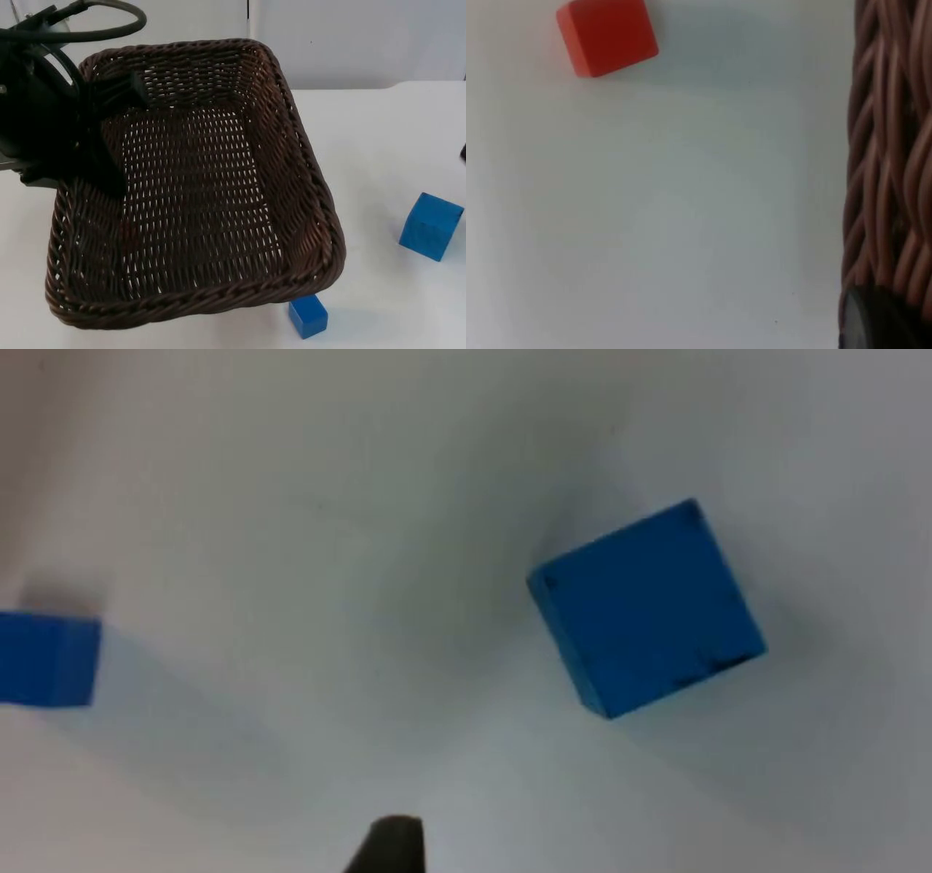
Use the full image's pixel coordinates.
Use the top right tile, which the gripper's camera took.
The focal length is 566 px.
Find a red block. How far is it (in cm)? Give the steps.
Position in the image: (609, 29)
Edge pixels: (566, 45), (649, 17)
Size in pixels = √((649 - 566)² + (45 - 17)²) = 88 px
Physical size ≈ 3.6 cm
Depth = focal length × physical size / size in pixels = 566 × 3.6 / 88 = 23.2 cm
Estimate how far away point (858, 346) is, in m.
0.115
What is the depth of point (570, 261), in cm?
25.6
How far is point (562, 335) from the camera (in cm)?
26.0
